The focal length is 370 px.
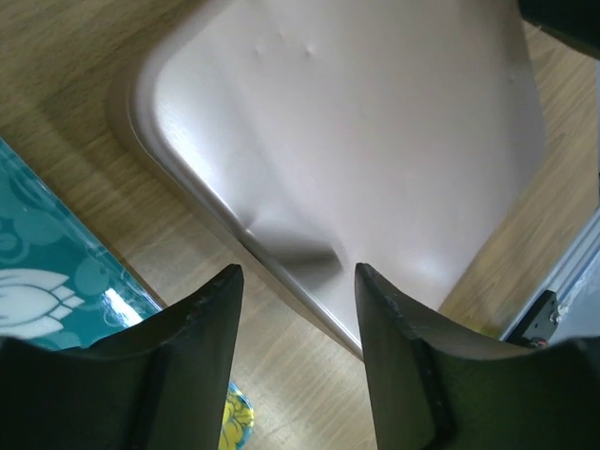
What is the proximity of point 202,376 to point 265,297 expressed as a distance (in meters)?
0.130

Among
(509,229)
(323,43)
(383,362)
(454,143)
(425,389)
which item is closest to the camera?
(425,389)

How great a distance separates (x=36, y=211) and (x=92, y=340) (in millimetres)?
61

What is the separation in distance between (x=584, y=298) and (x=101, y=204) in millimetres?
618

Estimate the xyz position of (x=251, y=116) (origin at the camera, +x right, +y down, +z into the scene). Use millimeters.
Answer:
(-16, -35, 121)

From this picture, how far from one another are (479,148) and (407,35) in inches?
2.96

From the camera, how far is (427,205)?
7.02 inches

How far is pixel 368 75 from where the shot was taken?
0.142 m

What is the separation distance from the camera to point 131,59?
5.95 inches

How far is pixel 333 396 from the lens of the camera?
0.269m

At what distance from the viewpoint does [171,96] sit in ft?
0.350

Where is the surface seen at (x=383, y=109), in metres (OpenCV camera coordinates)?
(0.034, -0.047, 0.150)

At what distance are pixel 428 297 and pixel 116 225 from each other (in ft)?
0.509

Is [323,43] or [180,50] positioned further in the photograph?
[323,43]

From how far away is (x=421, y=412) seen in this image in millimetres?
66

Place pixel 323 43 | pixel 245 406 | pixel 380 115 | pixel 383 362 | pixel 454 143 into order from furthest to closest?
pixel 245 406 → pixel 454 143 → pixel 380 115 → pixel 323 43 → pixel 383 362

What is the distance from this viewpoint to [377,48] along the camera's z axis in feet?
0.467

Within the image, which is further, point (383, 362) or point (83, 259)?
point (83, 259)

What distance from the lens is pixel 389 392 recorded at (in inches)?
3.51

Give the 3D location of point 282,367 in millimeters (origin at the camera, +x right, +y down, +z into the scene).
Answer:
(-11, 91, 235)

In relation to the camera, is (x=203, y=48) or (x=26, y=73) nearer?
(x=203, y=48)

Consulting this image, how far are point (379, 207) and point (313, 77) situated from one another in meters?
0.062

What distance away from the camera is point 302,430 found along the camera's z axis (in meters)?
0.259
